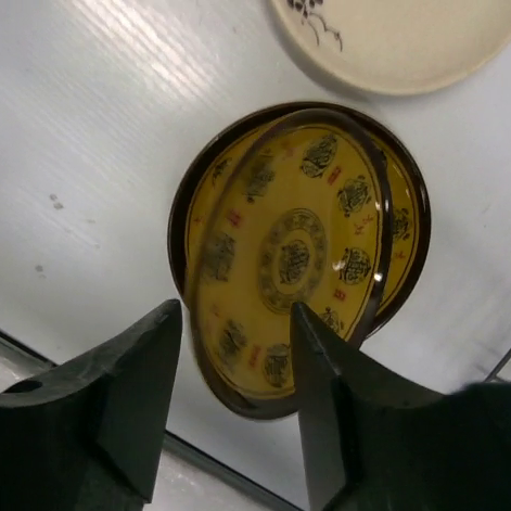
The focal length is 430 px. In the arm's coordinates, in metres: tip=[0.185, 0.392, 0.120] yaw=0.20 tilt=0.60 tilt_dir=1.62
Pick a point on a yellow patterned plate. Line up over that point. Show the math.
Yellow patterned plate: pixel (321, 184)
Where the gripper would land: (223, 241)
Offset right in the picture ≈ 0.043 m
Offset up in the picture ≈ 0.038 m
Picture right, in the arm's axes = (cos(yaw), sin(yaw)) = (cos(0.20), sin(0.20)) = (0.980, 0.199)
Picture up, in the arm's axes = (-sin(yaw), cos(yaw)) = (-0.199, 0.980)
Move = offset right · picture right + offset up · picture up = 0.043 · (0.980, 0.199) + 0.038 · (-0.199, 0.980) = (0.035, 0.046) m
New position = tip + move = (0.185, 0.392) + (0.035, 0.046) = (0.220, 0.438) m
Distance to move = √(0.035² + 0.046²) = 0.058 m
Lined up before moving (within 0.02 m)? 0.058 ≥ 0.02, so no
